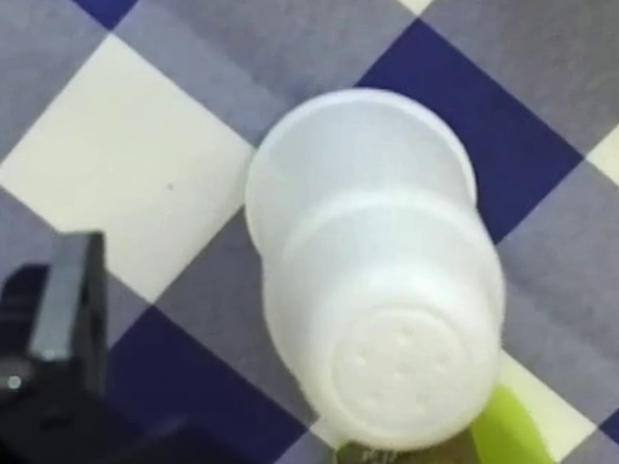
**Question:** Depth-wise, the spot at x=551, y=16 or the bottle near x=381, y=280: which comes first? Tell me briefly.
**Answer:** The bottle near x=381, y=280 is nearer the lens.

**Question:** Depth-wise, the green packet near x=518, y=457 or the spot at x=13, y=447: which comes first? Tell me briefly.
**Answer:** The spot at x=13, y=447 is nearer the lens.

**Question:** Depth-wise, the spot at x=409, y=344 or the spot at x=541, y=339: which comes first? Tell me briefly.
**Answer:** The spot at x=409, y=344 is nearer the lens.

**Question:** Depth-wise, the spot at x=56, y=415 or the spot at x=598, y=230: which comes first? Tell me briefly.
**Answer:** The spot at x=56, y=415 is nearer the lens.

**Question:** what depth is the spot at x=168, y=263 at
Tell me briefly.
**Answer:** Approximately 8.6 in.

**Question:** If I drew a straight line from the bottle near x=381, y=280 to the green packet near x=518, y=457, how long would it be? Tell me briefly.
**Answer:** It's about 2.3 in.

